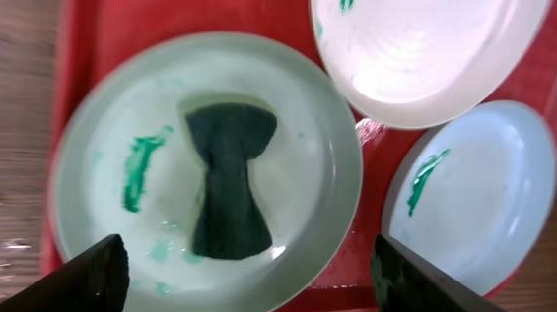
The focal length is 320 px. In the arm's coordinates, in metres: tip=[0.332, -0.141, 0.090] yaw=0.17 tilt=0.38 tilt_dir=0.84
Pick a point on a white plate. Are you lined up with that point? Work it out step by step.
White plate: at (423, 44)
Where the gripper would land: (202, 166)
Error right in the image ≈ 0.161 m
Error up in the image ≈ 0.071 m
Image right, in the arm's axes = (cos(yaw), sin(yaw)) = (cos(0.17), sin(0.17)) = (0.986, 0.169)
Image up, in the arm's axes = (-sin(yaw), cos(yaw)) = (-0.169, 0.986)
Move = error right × image right + error up × image up = 0.161 × (0.986, 0.169) + 0.071 × (-0.169, 0.986) = (0.147, 0.097) m
Goal = tip + move = (0.332, -0.141) + (0.147, 0.097) = (0.479, -0.044) m
Length of the move = √(0.147² + 0.097²) = 0.176 m
Lined up (within 0.02 m)? 0.176 ≥ 0.02, so no
